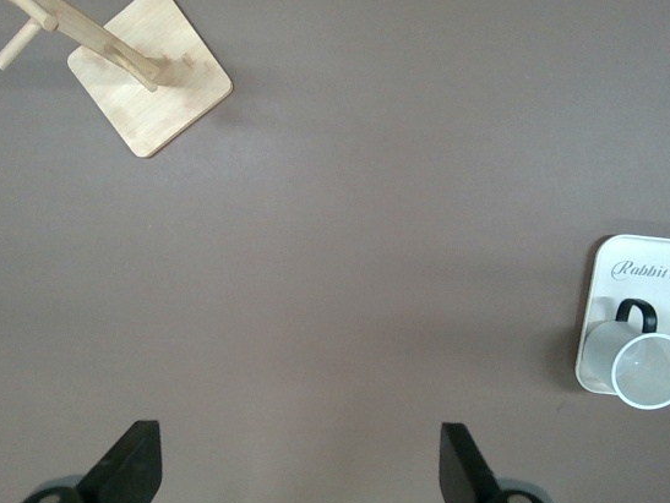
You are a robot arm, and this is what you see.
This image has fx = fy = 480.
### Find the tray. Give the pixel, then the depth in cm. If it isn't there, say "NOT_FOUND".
column 655, row 255, 63 cm

